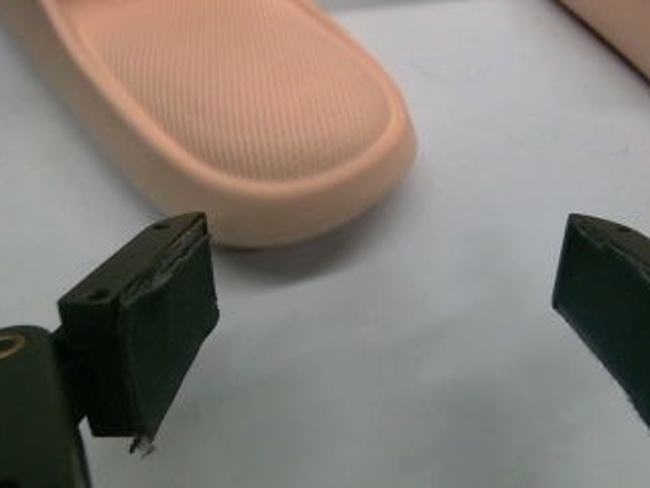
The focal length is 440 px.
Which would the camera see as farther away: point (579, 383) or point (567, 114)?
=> Point (567, 114).
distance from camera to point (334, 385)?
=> 11.8 cm.
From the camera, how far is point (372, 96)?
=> 13.3 cm.
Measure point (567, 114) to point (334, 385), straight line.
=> 15.2 cm.
